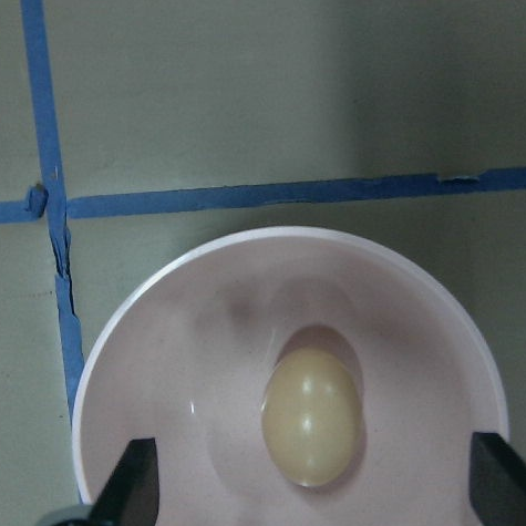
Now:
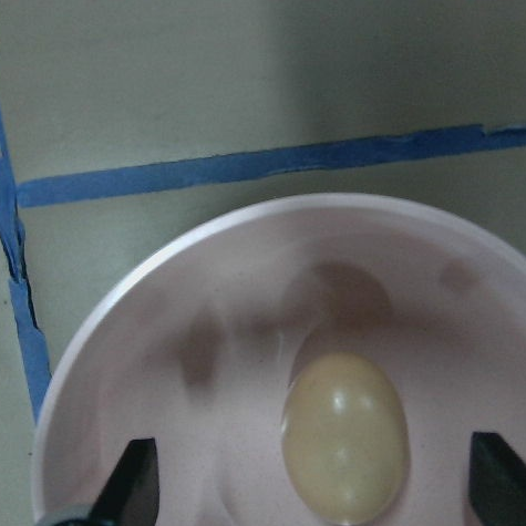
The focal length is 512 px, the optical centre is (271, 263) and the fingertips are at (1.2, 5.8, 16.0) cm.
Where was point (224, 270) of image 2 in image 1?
[224, 279]
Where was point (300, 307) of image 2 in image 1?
[284, 310]
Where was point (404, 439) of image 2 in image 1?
[358, 421]
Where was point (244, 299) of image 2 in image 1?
[239, 302]
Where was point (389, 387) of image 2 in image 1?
[348, 378]
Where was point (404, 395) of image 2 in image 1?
[363, 386]
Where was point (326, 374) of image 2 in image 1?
[298, 366]
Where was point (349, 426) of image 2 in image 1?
[314, 408]
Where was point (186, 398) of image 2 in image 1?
[189, 379]
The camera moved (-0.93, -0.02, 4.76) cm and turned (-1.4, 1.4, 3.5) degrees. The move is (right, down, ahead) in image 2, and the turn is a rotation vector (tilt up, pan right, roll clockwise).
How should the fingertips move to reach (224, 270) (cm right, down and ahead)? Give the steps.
In image 1: (224, 279)
Lens distortion: small
Corrected for the turn = (224, 279) rotated by (1.4, -1.4, -3.5) degrees = (212, 270)
Parallax in x = 212 - 224 = -12 px
Pixels from centre = 212 - 271 = -59 px
Depth = (focal length × move right - pixels from centre × move ahead) / parallax = (512 × (-0.93) - (-59) × 4.76) / (-12) = (-476.16 - (-280.84)) / (-12) = -195.32 / (-12) = 16.3 cm
Right of the camera = (x - centre x) × depth / focal length = (224 - 271) × 16.3 / 512 = -1.5 cm
Down from the camera = (y - centre y) × depth / focal length = (270 - 263) × 16.3 / 512 = 0.2 cm
From the fingertips = (right, down, depth) - fingertips = (-1.5, 0.2, 16.3) - (1.2, 5.8, 16.0) = (-2.7, -5.6, 0.3) cm
Between the fingers? no
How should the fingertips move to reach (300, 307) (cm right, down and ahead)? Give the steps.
In image 1: (284, 310)
Lens distortion: small
Corrected for the turn = (284, 310) rotated by (1.4, -1.4, -3.5) degrees = (274, 297)
Parallax in x = 274 - 300 = -26 px
Pixels from centre = 274 - 271 = 3 px
Depth = (focal length × move right - pixels from centre × move ahead) / parallax = (512 × (-0.93) - 3 × 4.76) / (-26) = (-476.16 - 14.28) / (-26) = -490.44 / (-26) = 18.9 cm
Right of the camera = (x - centre x) × depth / focal length = (300 - 271) × 18.9 / 512 = 1.1 cm
Down from the camera = (y - centre y) × depth / focal length = (307 - 263) × 18.9 / 512 = 1.6 cm
From the fingertips = (right, down, depth) - fingertips = (1.1, 1.6, 18.9) - (1.2, 5.8, 16.0) = (-0.1, -4.2, 2.9) cm
Between the fingers? no
